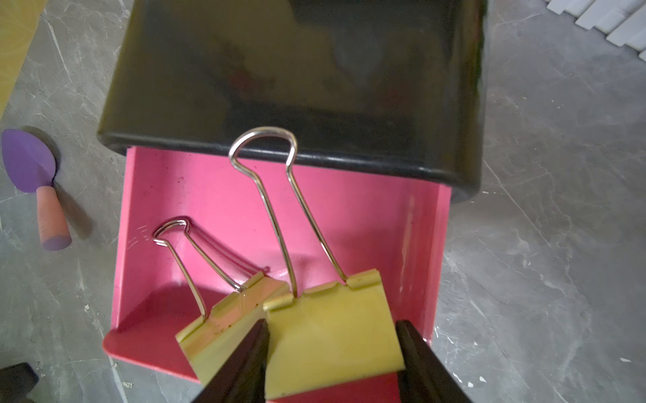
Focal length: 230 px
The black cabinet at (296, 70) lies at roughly 10 cm from the camera.
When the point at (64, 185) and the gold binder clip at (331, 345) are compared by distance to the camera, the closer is the gold binder clip at (331, 345).
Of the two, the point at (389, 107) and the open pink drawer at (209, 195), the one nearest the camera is the point at (389, 107).
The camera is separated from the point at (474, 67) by 9 cm.
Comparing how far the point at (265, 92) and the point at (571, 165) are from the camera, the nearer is the point at (265, 92).
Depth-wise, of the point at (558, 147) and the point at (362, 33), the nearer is the point at (362, 33).
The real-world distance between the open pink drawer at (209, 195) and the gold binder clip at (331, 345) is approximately 12 cm.
